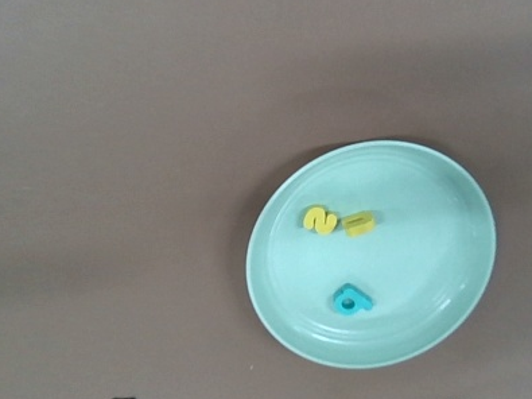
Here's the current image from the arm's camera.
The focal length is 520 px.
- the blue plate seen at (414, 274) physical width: 19.7 cm.
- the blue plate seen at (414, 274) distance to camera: 44.3 cm.
